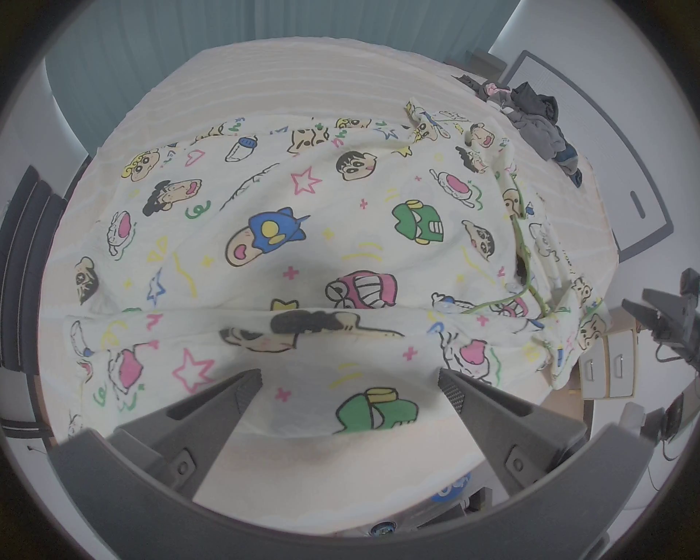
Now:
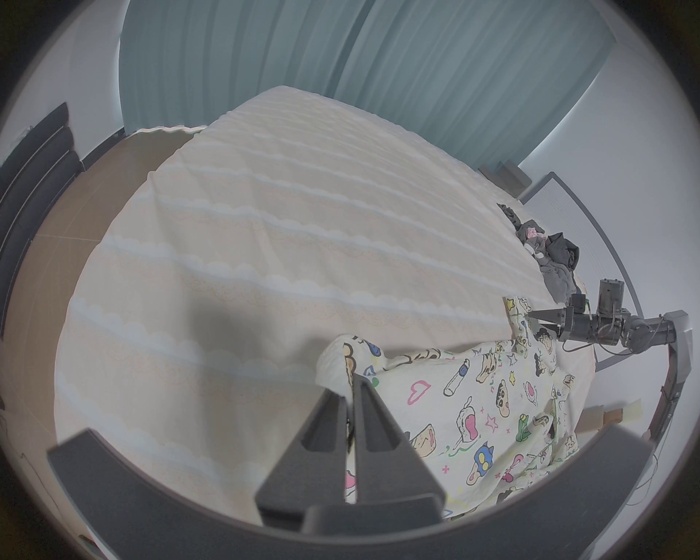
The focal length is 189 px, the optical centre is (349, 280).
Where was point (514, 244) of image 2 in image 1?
[465, 96]
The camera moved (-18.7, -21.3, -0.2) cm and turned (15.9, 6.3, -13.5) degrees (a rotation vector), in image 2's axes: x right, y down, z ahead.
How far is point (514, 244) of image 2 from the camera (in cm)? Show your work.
Same point in image 1: (465, 96)
Lens distortion: too large to triangulate
Estimated depth ≈ 53.6 cm
